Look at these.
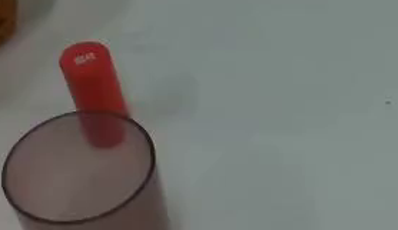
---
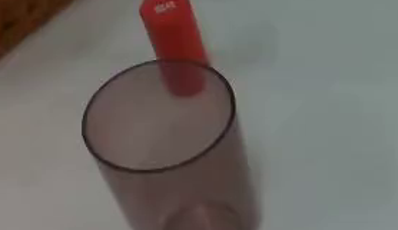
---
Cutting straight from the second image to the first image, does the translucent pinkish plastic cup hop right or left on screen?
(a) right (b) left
b
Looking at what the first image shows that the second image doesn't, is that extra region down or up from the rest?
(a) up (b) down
a
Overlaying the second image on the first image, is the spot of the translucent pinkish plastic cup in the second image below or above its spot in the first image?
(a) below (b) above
b
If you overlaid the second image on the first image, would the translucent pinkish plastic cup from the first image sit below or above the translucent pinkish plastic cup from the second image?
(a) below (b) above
a
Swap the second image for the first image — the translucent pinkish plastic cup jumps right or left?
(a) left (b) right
a
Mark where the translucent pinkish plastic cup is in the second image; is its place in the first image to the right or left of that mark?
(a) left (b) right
a
